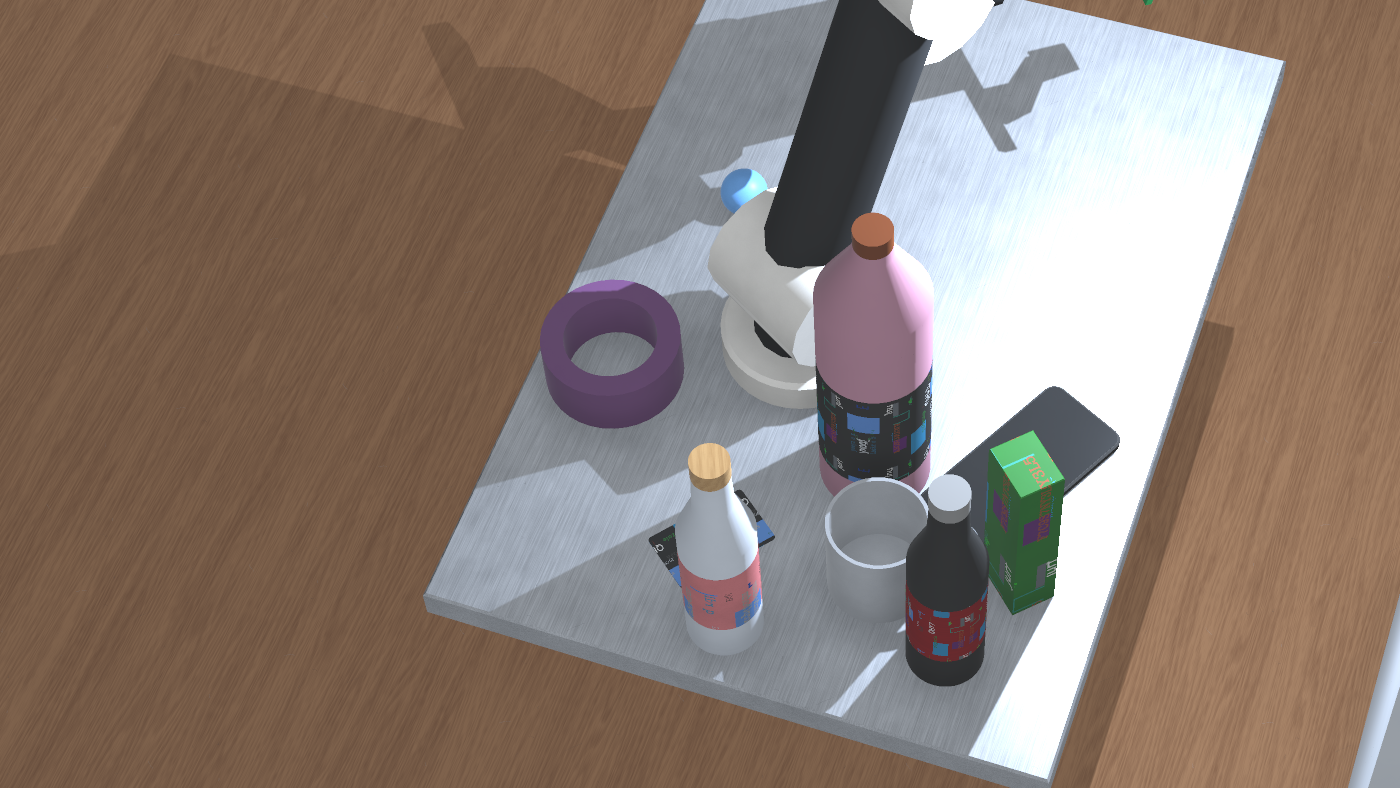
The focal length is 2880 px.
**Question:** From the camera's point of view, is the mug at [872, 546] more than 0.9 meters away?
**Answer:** yes

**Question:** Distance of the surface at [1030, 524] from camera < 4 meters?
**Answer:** yes

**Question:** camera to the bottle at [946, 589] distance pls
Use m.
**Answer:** approx. 2.05 meters

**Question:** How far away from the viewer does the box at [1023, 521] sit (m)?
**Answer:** approx. 2.09 meters

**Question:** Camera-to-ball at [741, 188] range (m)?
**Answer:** approx. 2.40 meters

